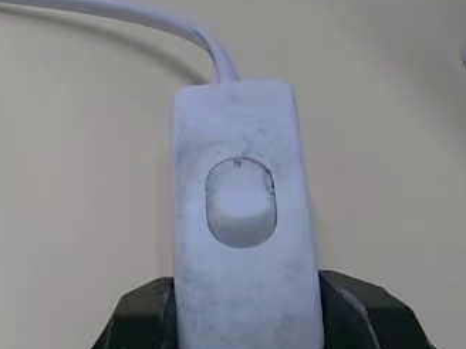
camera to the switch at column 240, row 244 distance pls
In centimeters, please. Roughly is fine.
Around 9 centimeters
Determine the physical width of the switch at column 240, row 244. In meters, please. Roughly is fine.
Around 0.01 meters
